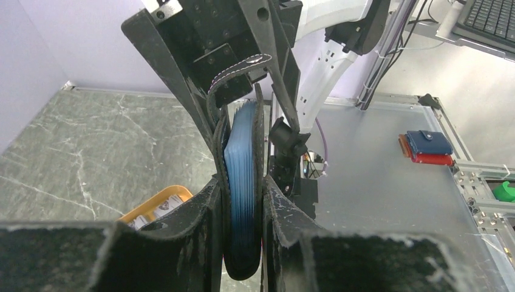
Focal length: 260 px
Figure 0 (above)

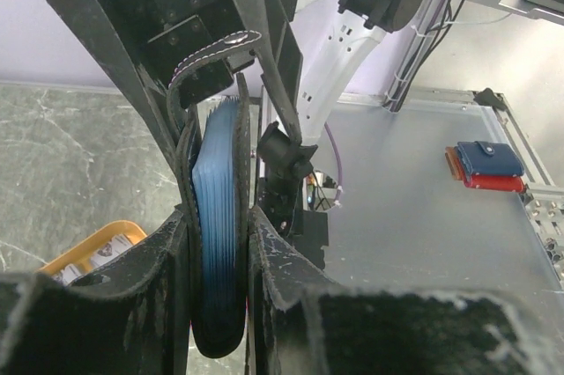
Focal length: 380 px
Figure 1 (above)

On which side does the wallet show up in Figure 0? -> right
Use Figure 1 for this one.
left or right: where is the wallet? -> right
